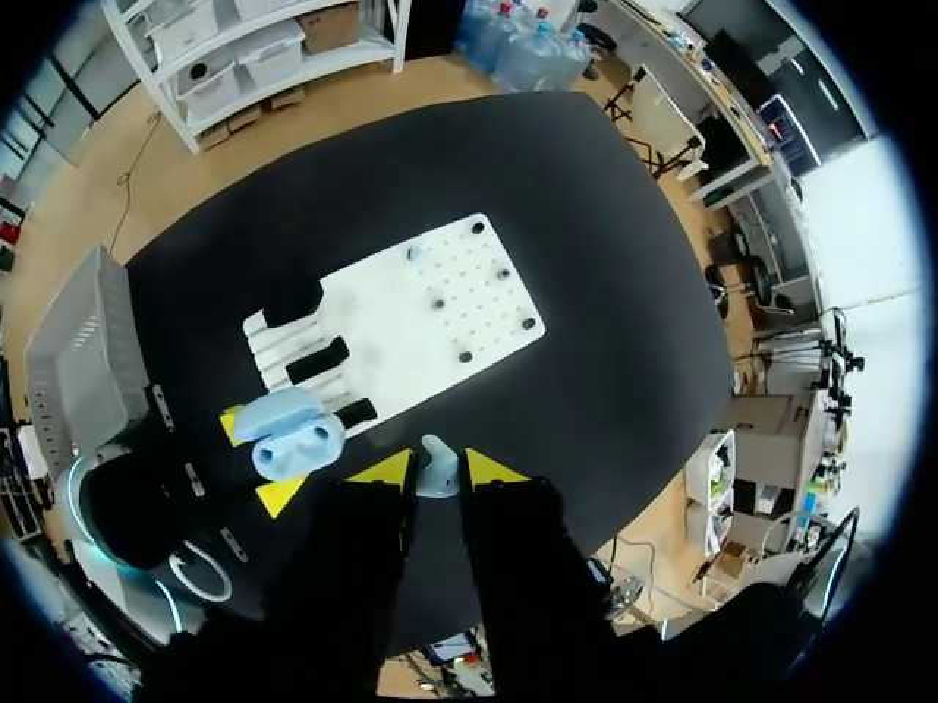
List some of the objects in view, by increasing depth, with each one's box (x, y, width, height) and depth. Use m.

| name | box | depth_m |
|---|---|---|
| white pegboard | [243, 214, 304, 221] | 0.312 |
| cardboard box | [227, 104, 35, 29] | 0.972 |

